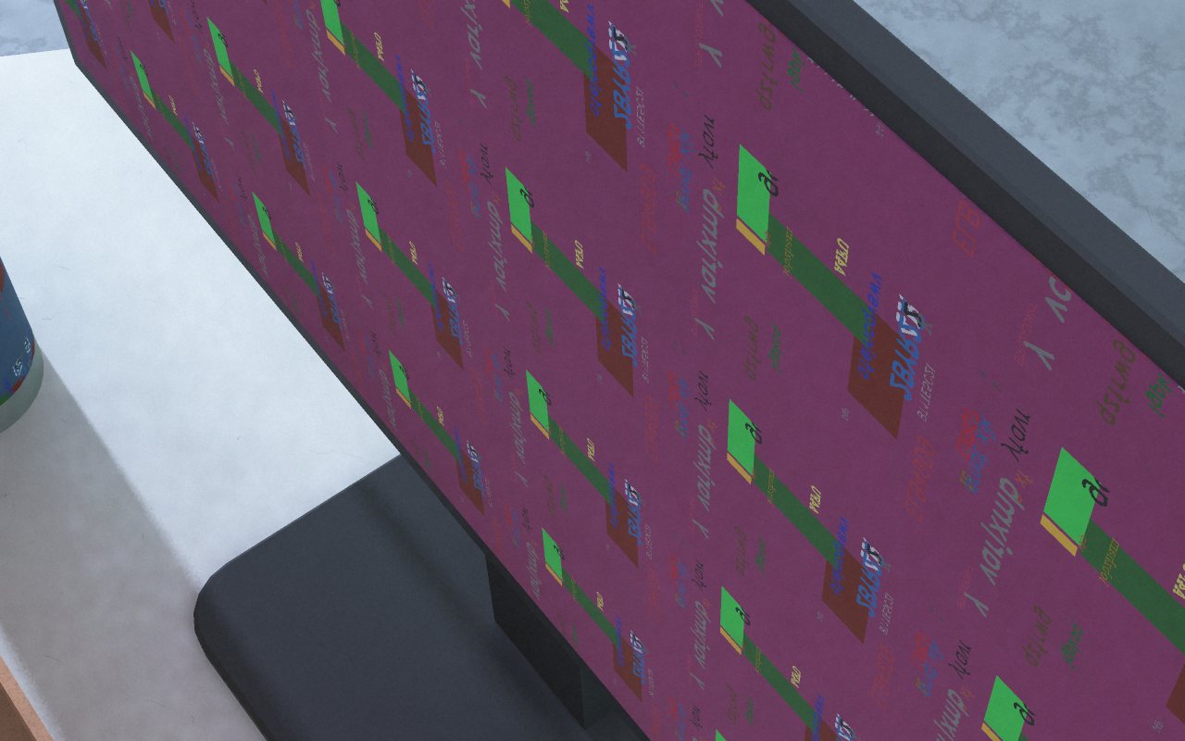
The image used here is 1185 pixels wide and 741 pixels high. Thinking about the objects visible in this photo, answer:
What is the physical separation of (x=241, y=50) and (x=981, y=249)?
335 millimetres

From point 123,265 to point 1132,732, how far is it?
597 millimetres

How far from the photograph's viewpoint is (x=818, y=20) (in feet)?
1.062

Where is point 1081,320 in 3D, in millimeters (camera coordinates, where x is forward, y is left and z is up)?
(304, -72, 7)

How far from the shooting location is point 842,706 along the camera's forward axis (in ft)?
1.552

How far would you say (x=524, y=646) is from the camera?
0.741 meters

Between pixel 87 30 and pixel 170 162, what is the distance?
0.057 m

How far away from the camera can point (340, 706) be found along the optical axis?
74.1cm

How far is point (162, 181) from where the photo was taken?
896 millimetres

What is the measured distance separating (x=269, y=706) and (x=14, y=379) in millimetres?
176

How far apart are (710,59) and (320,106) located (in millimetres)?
227

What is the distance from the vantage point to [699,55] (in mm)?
361

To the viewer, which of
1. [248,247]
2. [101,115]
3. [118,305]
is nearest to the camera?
[248,247]

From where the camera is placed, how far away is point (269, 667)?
75.0cm

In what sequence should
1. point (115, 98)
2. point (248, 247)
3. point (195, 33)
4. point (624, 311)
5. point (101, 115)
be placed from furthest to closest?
point (101, 115)
point (115, 98)
point (248, 247)
point (195, 33)
point (624, 311)

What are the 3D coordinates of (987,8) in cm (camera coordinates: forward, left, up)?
(178.1, -33.9, 31.0)

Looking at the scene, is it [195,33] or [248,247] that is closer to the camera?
[195,33]

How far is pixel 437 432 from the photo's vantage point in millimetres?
644

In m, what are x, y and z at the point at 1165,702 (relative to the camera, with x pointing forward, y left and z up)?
(0.345, -0.095, -0.055)

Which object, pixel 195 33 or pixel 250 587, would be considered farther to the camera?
pixel 250 587

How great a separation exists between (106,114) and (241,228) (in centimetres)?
23.0

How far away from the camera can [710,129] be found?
1.223ft

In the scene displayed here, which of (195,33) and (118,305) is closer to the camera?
(195,33)
